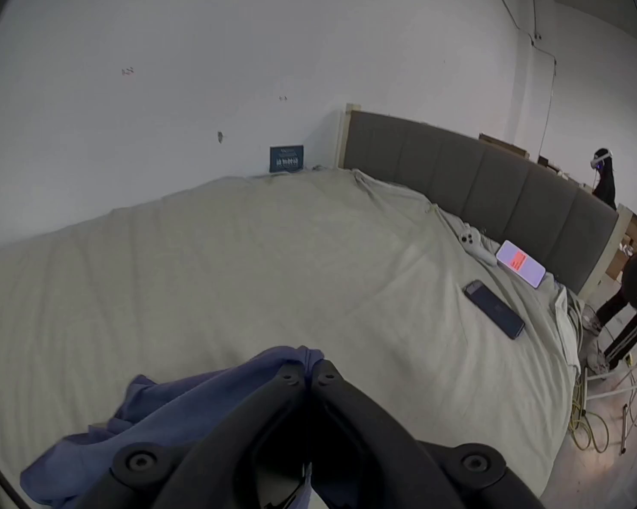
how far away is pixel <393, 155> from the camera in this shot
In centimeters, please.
The camera is 88.0 cm from pixel <393, 155>.
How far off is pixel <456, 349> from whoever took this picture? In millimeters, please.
Somewhere near 347 mm.
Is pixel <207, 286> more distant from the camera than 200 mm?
Yes
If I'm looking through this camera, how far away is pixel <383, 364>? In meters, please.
Roughly 0.316 m.
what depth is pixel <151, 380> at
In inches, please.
9.3 in or so.
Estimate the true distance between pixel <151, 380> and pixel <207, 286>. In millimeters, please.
189 mm
